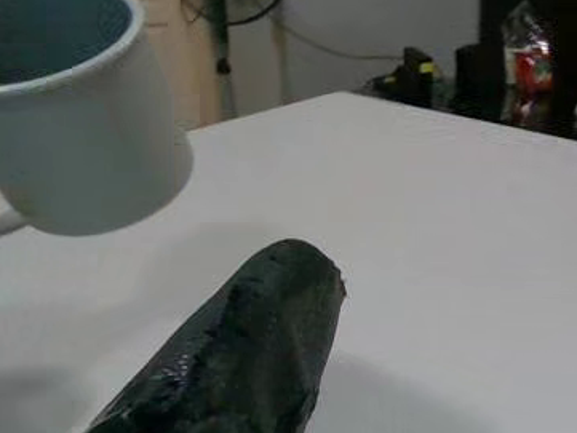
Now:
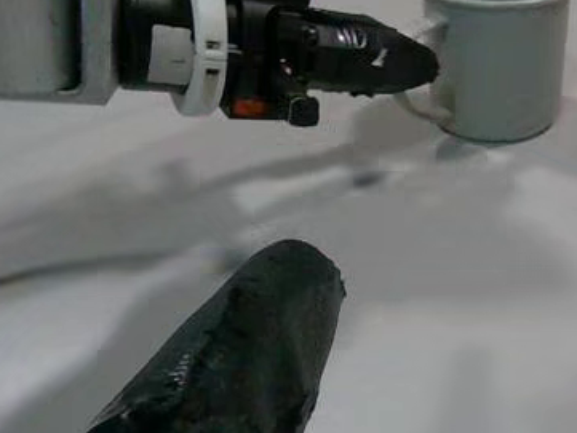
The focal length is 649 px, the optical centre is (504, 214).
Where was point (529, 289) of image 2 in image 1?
[361, 432]
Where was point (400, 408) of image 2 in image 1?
out of view
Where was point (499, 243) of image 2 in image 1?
[329, 394]
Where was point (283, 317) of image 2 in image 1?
on the gripper
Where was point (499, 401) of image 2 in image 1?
out of view
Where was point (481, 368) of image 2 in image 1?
out of view
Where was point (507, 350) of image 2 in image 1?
out of view
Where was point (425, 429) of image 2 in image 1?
out of view
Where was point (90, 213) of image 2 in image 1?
out of view
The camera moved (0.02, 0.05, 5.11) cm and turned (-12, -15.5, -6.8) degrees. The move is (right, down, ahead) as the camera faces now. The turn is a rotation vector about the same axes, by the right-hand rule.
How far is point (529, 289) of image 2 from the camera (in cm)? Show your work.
Same point in image 1: (361, 432)
Lens distortion: small
Corrected for the turn = (361, 432) rotated by (12, 15.5, 6.8) degrees = (526, 278)
Parallax in y = 278 - 289 = -11 px
Pixels from centre = 278 - 214 = 64 px
Depth = (focal length · move down - pixels from centre · move ahead) / parallax = (649 · 0.05 - 64 · 5.11) / (-11) = (32.45 - 327.04) / (-11) = -294.59 / (-11) = 26.8 cm
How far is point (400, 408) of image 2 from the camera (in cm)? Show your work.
Same point in image 1: out of view, so can't triangulate
Estimated depth ≈ 22.3 cm
